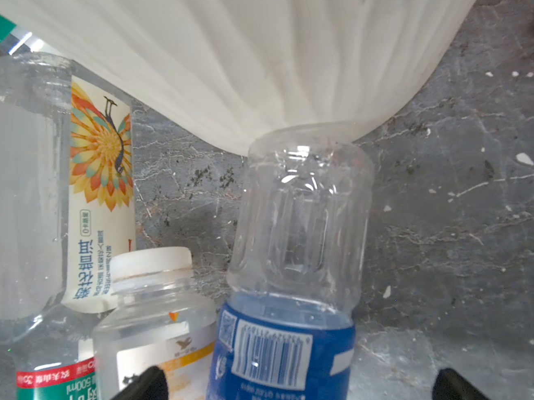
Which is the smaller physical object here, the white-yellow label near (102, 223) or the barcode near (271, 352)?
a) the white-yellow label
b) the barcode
b) the barcode

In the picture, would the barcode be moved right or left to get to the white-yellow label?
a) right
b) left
b) left

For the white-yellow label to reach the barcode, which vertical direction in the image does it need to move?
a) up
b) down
b) down

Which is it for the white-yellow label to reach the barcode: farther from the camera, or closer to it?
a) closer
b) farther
a) closer

